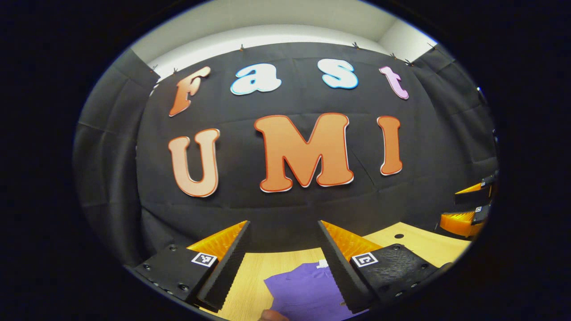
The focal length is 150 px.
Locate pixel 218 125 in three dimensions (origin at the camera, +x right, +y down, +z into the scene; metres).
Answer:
(-0.303, -0.191, 0.580)

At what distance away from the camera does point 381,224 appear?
0.572 meters

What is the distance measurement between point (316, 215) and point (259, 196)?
0.262 metres

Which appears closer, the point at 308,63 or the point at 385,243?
the point at 385,243

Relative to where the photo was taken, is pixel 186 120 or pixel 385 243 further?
pixel 186 120

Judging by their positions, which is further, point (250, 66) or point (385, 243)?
point (250, 66)

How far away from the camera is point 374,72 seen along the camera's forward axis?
563 millimetres

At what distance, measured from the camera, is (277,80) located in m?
0.598

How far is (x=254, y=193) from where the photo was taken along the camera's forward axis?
572 millimetres

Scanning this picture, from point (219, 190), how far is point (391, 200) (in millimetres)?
833

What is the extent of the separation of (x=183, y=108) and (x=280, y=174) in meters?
0.716

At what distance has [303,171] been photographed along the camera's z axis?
553mm

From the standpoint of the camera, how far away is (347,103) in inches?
21.75

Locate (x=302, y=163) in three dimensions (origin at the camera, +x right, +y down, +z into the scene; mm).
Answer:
(66, 6, 552)

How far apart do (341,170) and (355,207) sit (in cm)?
21.4

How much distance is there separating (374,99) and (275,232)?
871 mm

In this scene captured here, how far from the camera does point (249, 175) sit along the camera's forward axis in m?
0.569

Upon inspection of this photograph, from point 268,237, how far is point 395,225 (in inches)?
30.58

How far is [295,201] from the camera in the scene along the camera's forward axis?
565 millimetres

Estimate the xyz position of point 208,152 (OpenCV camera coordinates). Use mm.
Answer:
(-343, -49, 575)

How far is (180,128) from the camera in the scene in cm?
60.3
